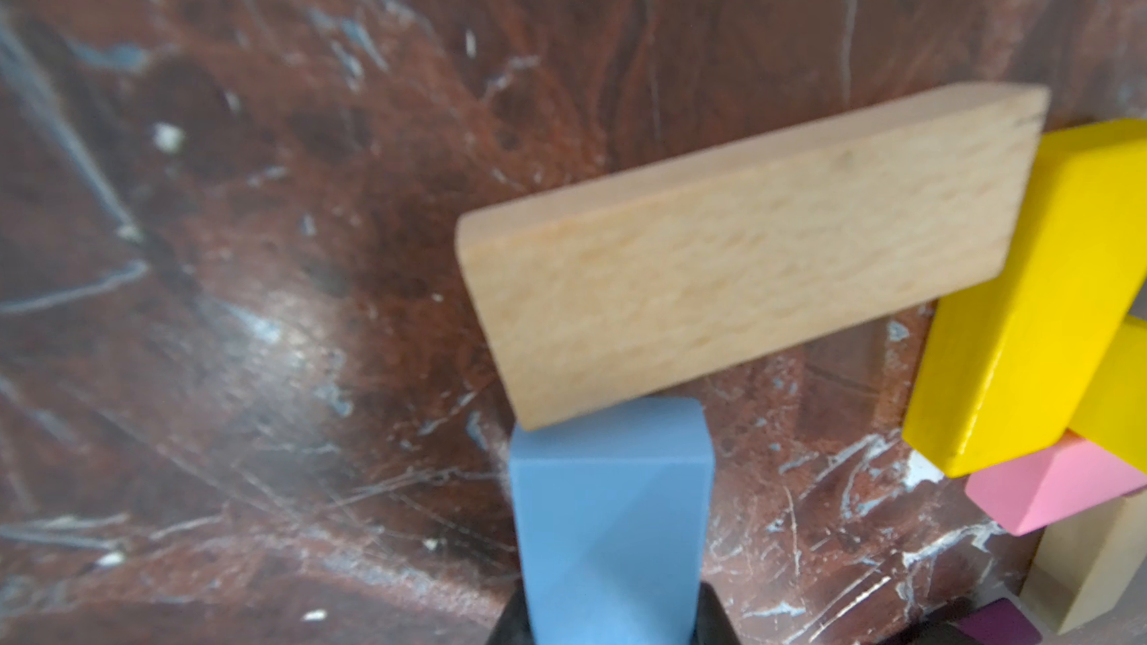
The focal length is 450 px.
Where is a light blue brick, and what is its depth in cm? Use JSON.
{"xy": [610, 474], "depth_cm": 6.4}
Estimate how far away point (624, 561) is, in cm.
7.1
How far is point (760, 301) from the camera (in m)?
0.059
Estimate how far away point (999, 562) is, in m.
0.153
